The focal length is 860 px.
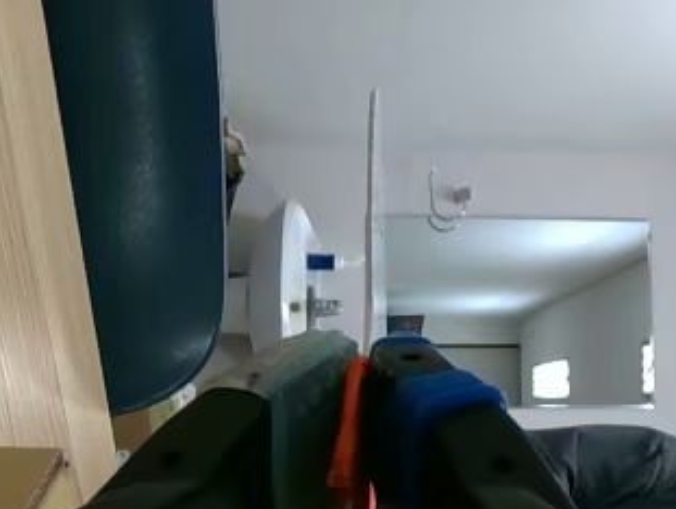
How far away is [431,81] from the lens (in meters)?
2.388

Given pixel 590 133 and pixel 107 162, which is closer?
pixel 107 162

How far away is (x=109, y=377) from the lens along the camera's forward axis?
1.977 feet

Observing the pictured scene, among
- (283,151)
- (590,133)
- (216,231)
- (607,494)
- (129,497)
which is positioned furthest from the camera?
(283,151)

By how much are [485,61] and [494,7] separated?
26.5cm

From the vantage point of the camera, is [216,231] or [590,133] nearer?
[216,231]

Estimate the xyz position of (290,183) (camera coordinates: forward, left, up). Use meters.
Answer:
(2.887, 0.152, 0.228)

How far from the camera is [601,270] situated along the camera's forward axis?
300.5 centimetres

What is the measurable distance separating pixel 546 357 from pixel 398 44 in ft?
5.011

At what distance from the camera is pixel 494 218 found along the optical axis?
2772mm

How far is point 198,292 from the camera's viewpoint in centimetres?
62.5

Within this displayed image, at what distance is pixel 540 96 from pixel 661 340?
2.945 feet

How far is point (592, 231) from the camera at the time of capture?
2769 mm

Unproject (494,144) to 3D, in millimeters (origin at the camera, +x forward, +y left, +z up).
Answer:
(2770, -509, 355)

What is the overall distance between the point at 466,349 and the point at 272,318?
3.614ft

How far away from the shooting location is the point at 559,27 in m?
2.034

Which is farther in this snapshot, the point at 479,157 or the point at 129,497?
the point at 479,157

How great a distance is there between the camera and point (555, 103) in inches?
96.14

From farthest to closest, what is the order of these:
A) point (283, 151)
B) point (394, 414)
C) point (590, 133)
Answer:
point (283, 151) > point (590, 133) > point (394, 414)

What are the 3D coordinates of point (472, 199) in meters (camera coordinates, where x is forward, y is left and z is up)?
(2.803, -0.444, 0.181)

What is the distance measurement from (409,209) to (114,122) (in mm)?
2301

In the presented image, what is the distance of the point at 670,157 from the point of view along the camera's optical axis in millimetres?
2749

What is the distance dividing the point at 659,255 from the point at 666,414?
0.520 m
